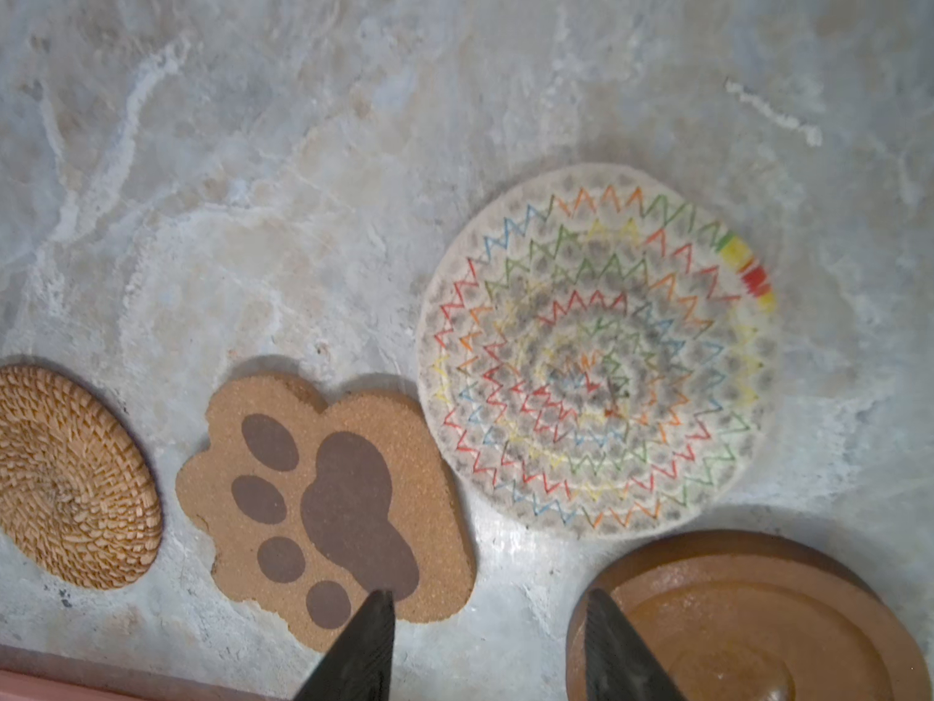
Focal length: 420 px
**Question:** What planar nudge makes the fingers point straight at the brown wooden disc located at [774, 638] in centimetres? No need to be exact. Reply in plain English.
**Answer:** Aligning the claw with the brown wooden disc located at [774, 638] in the end effector's frame takes 10 cm right and 5 cm down.

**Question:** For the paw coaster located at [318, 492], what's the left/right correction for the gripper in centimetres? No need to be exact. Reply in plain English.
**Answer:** The horizontal offset in the image from the tool tip to the paw coaster located at [318, 492] is 7 cm left.

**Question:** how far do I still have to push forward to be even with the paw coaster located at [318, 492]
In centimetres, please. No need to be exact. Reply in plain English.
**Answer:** For the fingertips to be even with the paw coaster located at [318, 492], the arm must advance 6 cm.

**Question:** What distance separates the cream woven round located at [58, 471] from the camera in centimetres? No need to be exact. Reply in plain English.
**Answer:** The camera depth at the cream woven round located at [58, 471] is 19 cm.

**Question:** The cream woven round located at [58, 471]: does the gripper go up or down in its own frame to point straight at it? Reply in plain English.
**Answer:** To aim directly at the cream woven round located at [58, 471], the end effector must shift, in its own frame, down.

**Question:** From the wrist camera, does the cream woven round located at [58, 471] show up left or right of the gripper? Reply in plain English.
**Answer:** Measured against the claw, the cream woven round located at [58, 471] lies left.

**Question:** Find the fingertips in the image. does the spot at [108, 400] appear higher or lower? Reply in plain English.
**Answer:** The spot at [108, 400] is higher in the image.

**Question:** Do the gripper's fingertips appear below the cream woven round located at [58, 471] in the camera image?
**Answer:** Yes.

